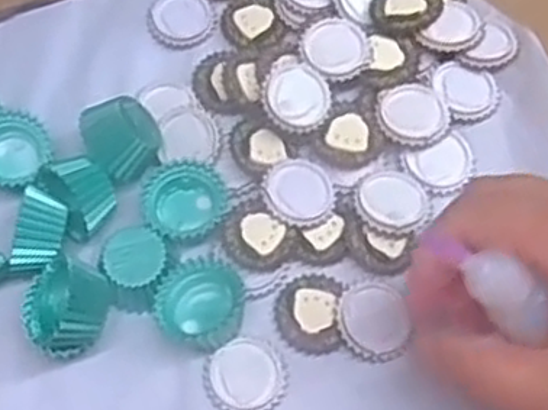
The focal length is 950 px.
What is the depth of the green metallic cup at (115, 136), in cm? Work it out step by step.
Endpoints: (106, 100), (136, 179)
True size ≈ 3.3 cm
Size in the image = √((136 − 106)² + (179 − 100)²) = 85 px
Distance from the camera = focal length × true size / size in the image = 950 × 3.3 / 85 = 36.9 cm
